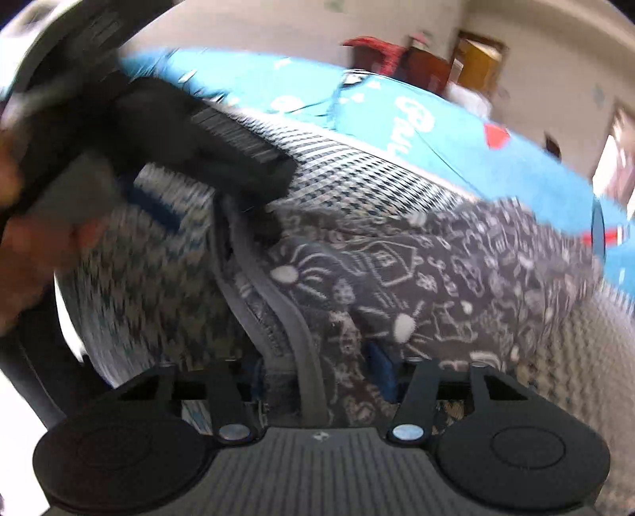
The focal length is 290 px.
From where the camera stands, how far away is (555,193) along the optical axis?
440 mm

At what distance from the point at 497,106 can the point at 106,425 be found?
15.049 ft

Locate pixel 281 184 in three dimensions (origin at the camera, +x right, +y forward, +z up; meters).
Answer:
(-0.017, 0.128, 0.041)

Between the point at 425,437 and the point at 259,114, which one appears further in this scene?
the point at 259,114

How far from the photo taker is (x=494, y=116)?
1.756 metres

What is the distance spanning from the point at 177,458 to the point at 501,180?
629 mm

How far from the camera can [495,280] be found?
20.6 centimetres

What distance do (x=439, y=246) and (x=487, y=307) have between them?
62mm

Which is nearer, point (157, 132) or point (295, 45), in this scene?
point (157, 132)

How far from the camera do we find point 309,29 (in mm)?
1390

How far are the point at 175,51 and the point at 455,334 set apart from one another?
1149 mm

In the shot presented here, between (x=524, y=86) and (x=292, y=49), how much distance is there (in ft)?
11.058

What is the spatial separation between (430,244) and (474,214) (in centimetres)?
11.1

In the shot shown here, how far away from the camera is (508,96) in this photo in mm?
2872

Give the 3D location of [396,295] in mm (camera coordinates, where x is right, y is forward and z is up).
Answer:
(48, 183, -12)

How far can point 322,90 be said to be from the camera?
1.917ft

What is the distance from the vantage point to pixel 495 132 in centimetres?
47.0

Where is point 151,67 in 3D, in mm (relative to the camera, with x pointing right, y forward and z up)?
(-563, 686, 698)

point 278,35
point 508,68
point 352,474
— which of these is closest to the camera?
point 352,474

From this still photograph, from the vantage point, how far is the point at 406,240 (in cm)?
21.8

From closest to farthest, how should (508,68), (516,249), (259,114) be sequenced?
(516,249) < (259,114) < (508,68)

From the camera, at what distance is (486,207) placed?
29.6 cm

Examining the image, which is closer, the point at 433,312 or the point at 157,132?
the point at 157,132
